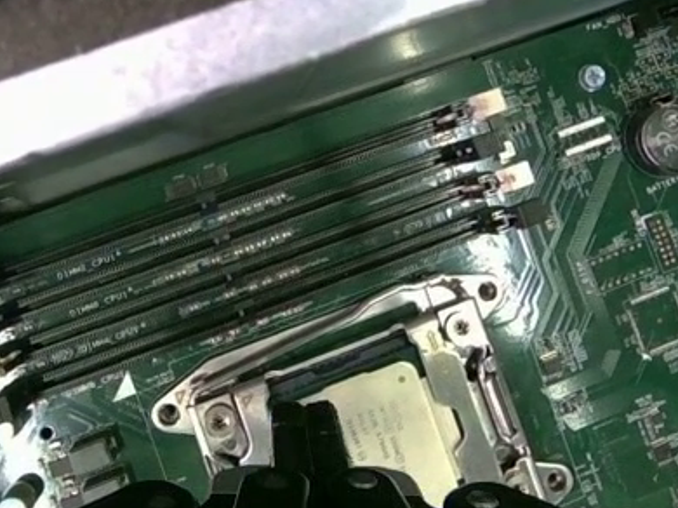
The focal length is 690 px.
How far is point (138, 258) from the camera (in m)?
0.186
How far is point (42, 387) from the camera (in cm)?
18.1
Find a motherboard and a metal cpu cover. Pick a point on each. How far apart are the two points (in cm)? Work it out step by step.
Motherboard: at (525, 256), depth: about 19.5 cm
Metal cpu cover: at (425, 404), depth: about 18.2 cm
Difference across the image: about 4.9 cm
Depth difference = 19.5 - 18.2 = 1.3 cm
Straight-line distance = sqrt(difference across the image^2 + depth difference^2) = sqrt(4.9^2 + 1.3^2) = 5.1 cm
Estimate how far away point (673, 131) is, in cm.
19.5
